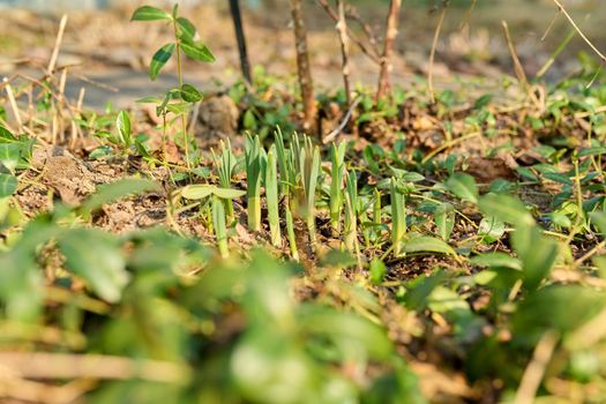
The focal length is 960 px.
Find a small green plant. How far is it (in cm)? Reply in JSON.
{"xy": [166, 54], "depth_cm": 72.8}
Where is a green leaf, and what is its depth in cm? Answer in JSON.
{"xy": [118, 192], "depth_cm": 59.9}
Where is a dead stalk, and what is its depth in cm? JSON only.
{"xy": [433, 54], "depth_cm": 109.5}
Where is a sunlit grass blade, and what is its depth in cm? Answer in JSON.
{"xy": [272, 197], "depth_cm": 70.7}
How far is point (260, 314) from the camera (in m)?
0.490
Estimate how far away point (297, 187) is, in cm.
73.7
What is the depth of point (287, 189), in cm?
74.2
